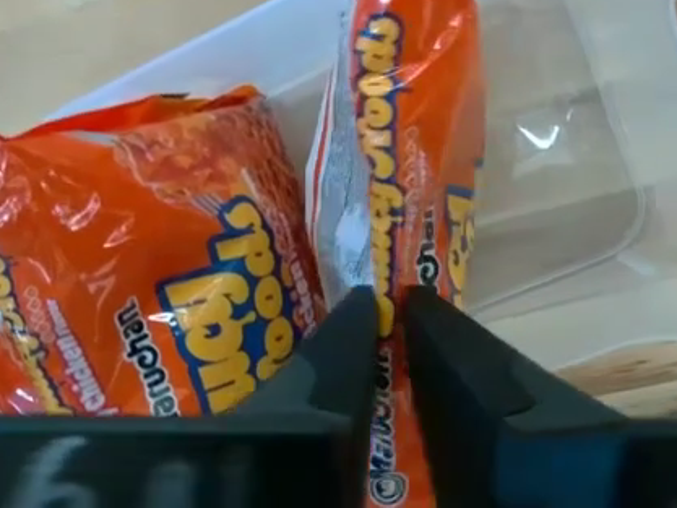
Prompt: If the left side of the image is trimmed away right up to the gripper, is the crinkly orange-red plastic noodle packets located at (x=133, y=281) removed?
Response: Yes.

Prompt: If the orange packet located at (x=413, y=167) is tapped gently on its left side as the camera sees it, so it shifts a bit, are the crinkly orange-red plastic noodle packets located at (x=133, y=281) and the orange packet located at (x=413, y=167) further apart or closer together afterwards?
Response: Further apart.

